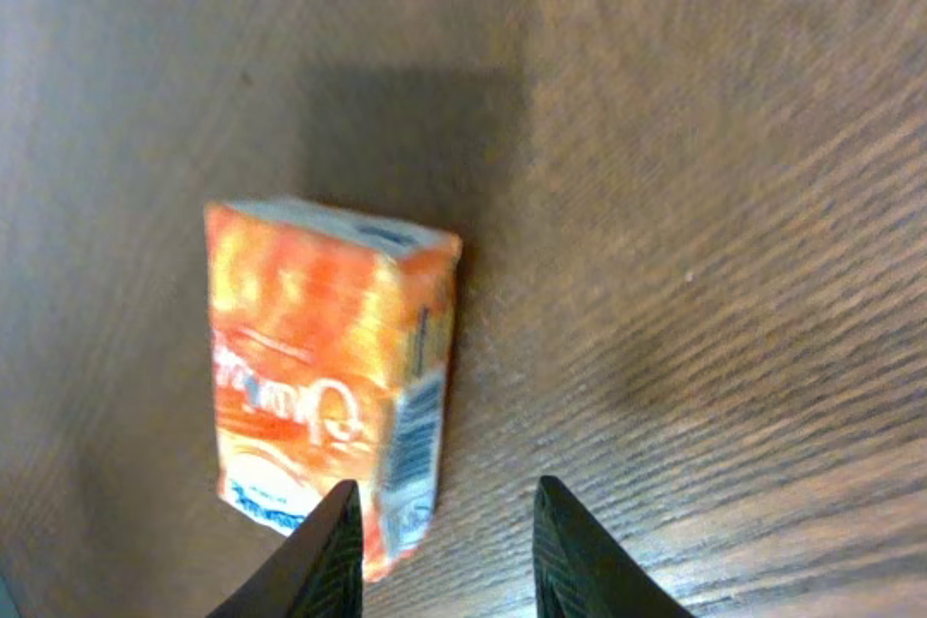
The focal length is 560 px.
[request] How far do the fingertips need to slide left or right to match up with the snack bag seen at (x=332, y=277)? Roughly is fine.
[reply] left by 2 centimeters
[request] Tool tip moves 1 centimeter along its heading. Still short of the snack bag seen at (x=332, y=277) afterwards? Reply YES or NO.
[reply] YES
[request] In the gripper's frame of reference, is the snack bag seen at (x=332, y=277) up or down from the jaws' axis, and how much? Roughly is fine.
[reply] up by 3 centimeters
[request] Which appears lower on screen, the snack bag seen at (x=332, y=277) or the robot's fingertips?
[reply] the robot's fingertips
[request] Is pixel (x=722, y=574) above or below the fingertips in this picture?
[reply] below
